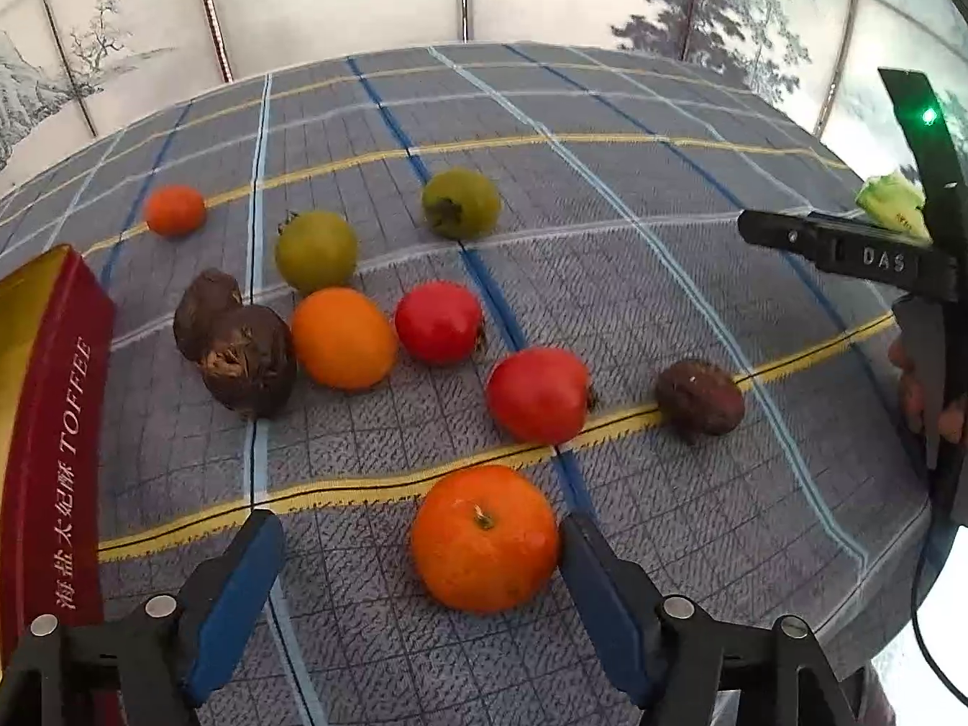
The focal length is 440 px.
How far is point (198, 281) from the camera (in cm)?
16.4
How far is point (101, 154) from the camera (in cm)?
36.8
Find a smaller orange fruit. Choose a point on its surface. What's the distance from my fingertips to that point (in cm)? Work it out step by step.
Where the fingertips would meet: at (417, 513), depth: about 13.1 cm
Smaller orange fruit: at (342, 337), depth: about 14.2 cm
Ahead = object depth - fingertip depth = 14.2 - 13.1 = 1.1 cm
Right of the fingertips: about -2.4 cm
Down from the fingertips: about -5.5 cm
Straight-line distance = sqrt(ahead^2 + right^2 + down^2) = sqrt(1.1^2 + (-2.4)^2 + (-5.5)^2) = 6.1 cm
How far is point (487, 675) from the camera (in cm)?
10.7
